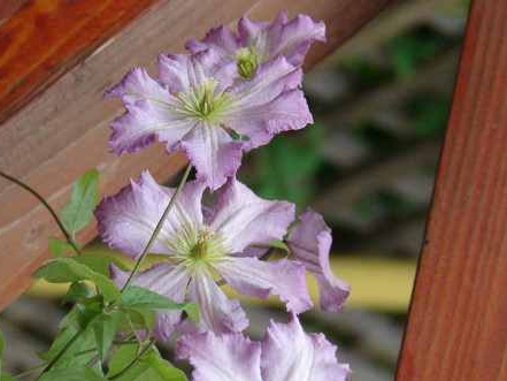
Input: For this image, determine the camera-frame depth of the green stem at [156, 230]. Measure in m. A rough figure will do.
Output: 0.47
